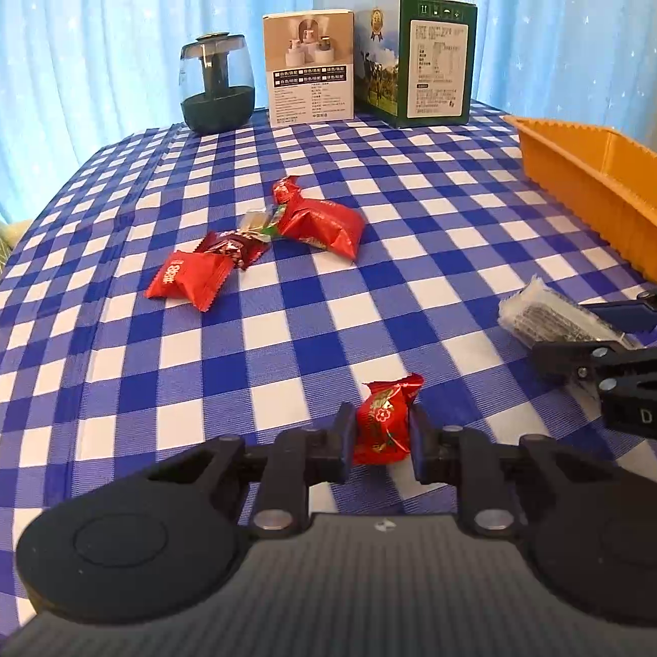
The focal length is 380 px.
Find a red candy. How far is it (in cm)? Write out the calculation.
Location: (384, 441)
Edges: (377, 464), (393, 381)
Size in the image = sqrt((393 - 377)^2 + (464 - 381)^2) = 85 px
Actual size ≈ 3.4 cm
Depth = focal length * actual size / size in the image = 380 * 3.4 / 85 = 15.2 cm
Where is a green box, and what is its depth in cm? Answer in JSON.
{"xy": [415, 49], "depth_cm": 41.3}
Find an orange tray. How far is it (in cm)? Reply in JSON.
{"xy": [622, 210], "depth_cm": 26.1}
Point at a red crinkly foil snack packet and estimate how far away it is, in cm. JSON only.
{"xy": [322, 224], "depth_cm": 25.8}
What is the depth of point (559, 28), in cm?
61.9
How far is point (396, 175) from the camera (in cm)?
37.3
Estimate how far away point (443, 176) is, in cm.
37.8
